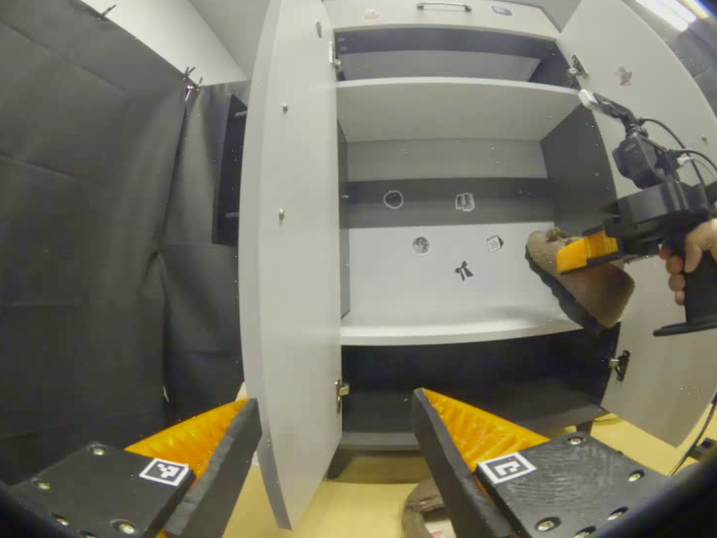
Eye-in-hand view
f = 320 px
Operator: For my depth test, please say which of the dark cloth at pixel (193, 276) and the surface at (106, 207) is the farther object. Answer in a sentence.
Robot: Between the dark cloth at pixel (193, 276) and the surface at (106, 207), the greater distance from the camera belongs to the dark cloth at pixel (193, 276).
Operator: For my depth test, please say which of the surface at (305, 420) and the surface at (441, 121) is the farther object. Answer in a sentence.
Robot: Between the surface at (305, 420) and the surface at (441, 121), the greater distance from the camera belongs to the surface at (441, 121).
Operator: For my depth test, please say which of the surface at (545, 339) and the surface at (321, 26) is the farther object. Answer in a sentence.
Robot: Between the surface at (545, 339) and the surface at (321, 26), the greater distance from the camera belongs to the surface at (545, 339).
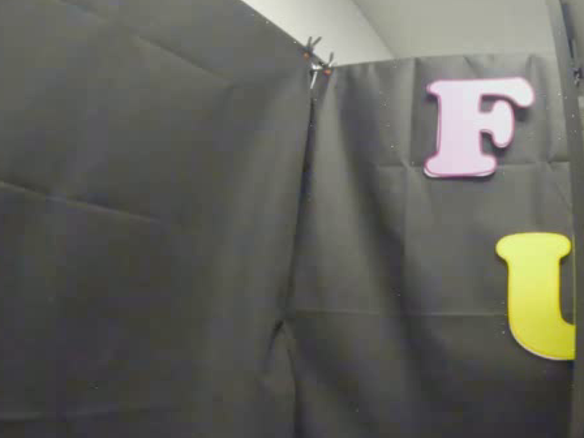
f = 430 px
Operator: For my depth test, please say which of the surface at (127, 376) and the surface at (254, 196) is the farther object. Answer in a sentence.
Robot: Between the surface at (127, 376) and the surface at (254, 196), the greater distance from the camera belongs to the surface at (254, 196).
Operator: For my depth test, please say which of the surface at (339, 411) and the surface at (318, 200) is the farther object. Answer in a sentence.
Robot: Between the surface at (339, 411) and the surface at (318, 200), the greater distance from the camera belongs to the surface at (318, 200).
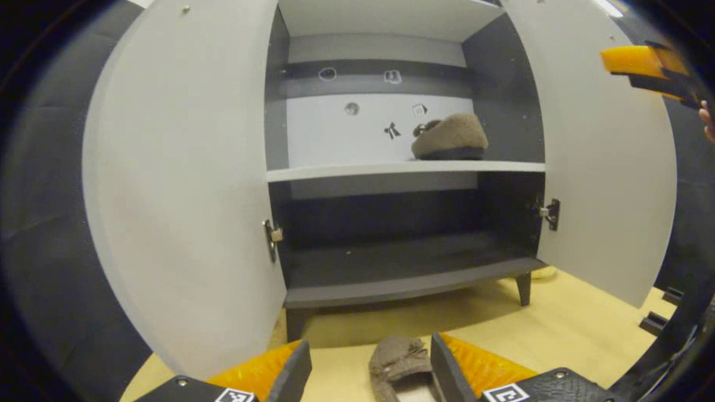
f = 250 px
Operator: For my depth test, please say which of the bottom shelf at pixel (401, 268) and the surface at (482, 66) is the farther object. Answer in a sentence.
Robot: Between the bottom shelf at pixel (401, 268) and the surface at (482, 66), the greater distance from the camera belongs to the surface at (482, 66).
Operator: For my depth test, please say which of the surface at (368, 208) and the surface at (541, 155) is the farther object. Answer in a sentence.
Robot: Between the surface at (368, 208) and the surface at (541, 155), the greater distance from the camera belongs to the surface at (368, 208).
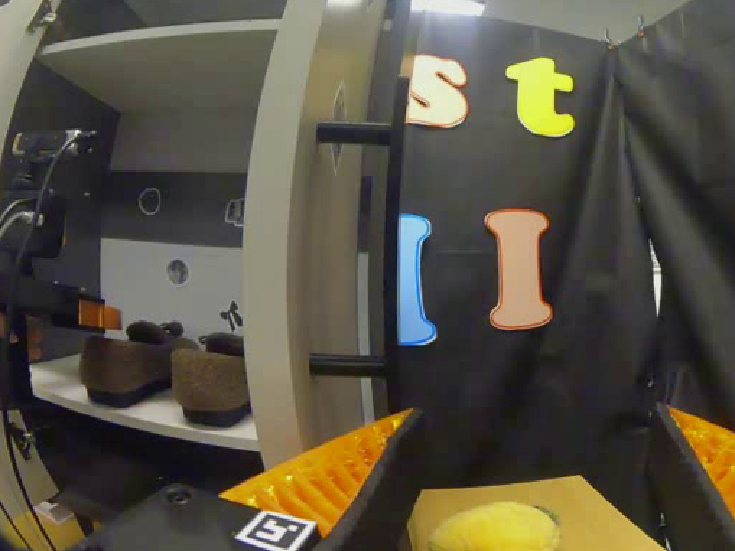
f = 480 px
Operator: For my depth test, please say which of the surface at (418, 211) and the surface at (400, 424) is the farther object. Answer in a sentence.
Robot: Between the surface at (418, 211) and the surface at (400, 424), the greater distance from the camera belongs to the surface at (418, 211).
Operator: For my depth test, please say which of the surface at (614, 230) and the surface at (702, 277) is the farther object. Answer in a sentence.
Robot: Between the surface at (614, 230) and the surface at (702, 277), the greater distance from the camera belongs to the surface at (614, 230).
